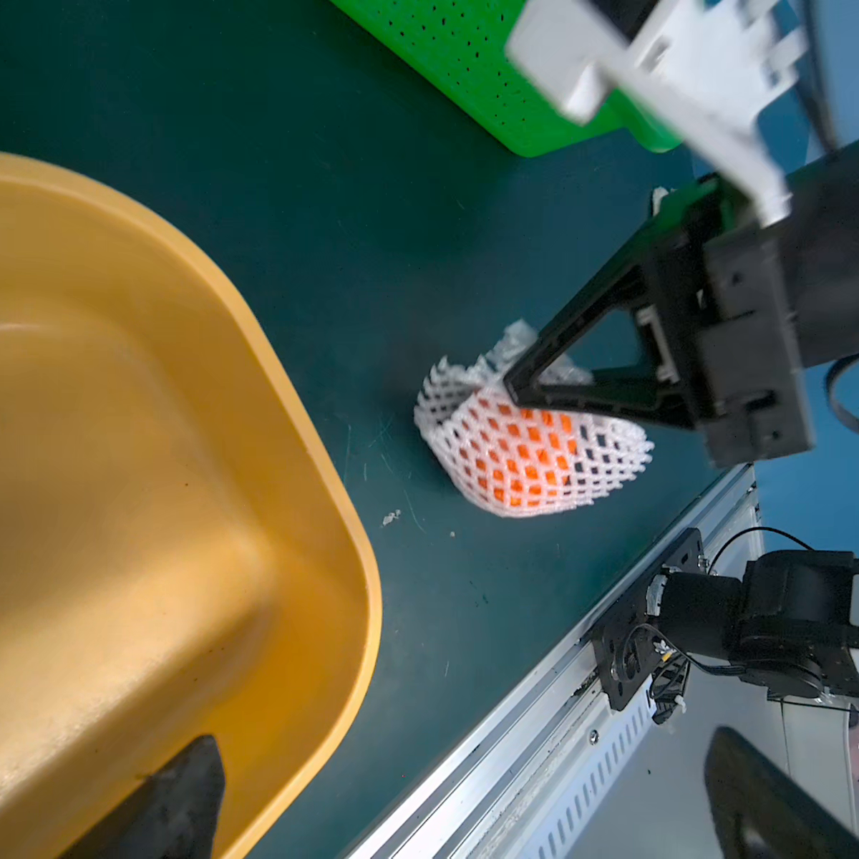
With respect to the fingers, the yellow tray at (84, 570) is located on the left.
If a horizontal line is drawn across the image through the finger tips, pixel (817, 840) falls below it.
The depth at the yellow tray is 0.157 meters.
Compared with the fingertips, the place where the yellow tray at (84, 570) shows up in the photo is higher.
